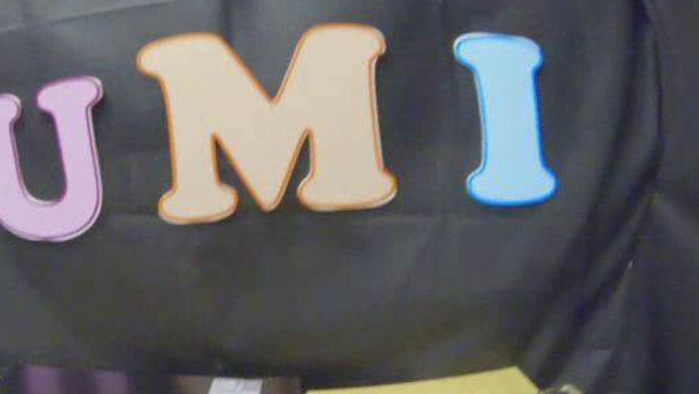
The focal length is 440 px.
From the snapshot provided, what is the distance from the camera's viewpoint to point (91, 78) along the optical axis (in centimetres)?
59.3

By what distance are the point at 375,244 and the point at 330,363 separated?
9.70 inches

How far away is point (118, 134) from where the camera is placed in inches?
24.07

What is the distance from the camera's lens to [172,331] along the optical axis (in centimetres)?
65.8

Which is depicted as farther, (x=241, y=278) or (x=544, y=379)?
(x=544, y=379)

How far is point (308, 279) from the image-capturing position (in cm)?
68.1

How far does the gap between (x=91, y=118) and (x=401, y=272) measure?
571 mm

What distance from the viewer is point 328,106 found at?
0.66m

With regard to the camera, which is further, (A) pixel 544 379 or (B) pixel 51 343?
(A) pixel 544 379

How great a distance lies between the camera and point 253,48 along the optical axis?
2.074ft

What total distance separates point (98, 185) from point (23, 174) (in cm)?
15.0

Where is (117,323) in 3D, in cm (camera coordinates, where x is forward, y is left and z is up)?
(64.3, 38.8, -24.8)

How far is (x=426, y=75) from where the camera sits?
68.0 centimetres

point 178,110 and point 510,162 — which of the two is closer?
point 178,110

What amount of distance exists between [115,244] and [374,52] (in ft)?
1.79

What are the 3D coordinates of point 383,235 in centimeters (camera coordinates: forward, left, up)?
(69.1, -5.5, -6.6)

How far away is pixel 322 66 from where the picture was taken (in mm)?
647

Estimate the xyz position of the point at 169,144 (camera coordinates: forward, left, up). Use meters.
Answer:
(0.625, 0.267, 0.098)

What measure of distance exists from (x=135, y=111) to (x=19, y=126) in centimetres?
22.1

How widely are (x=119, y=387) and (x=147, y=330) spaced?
34.3 cm

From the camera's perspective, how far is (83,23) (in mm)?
581
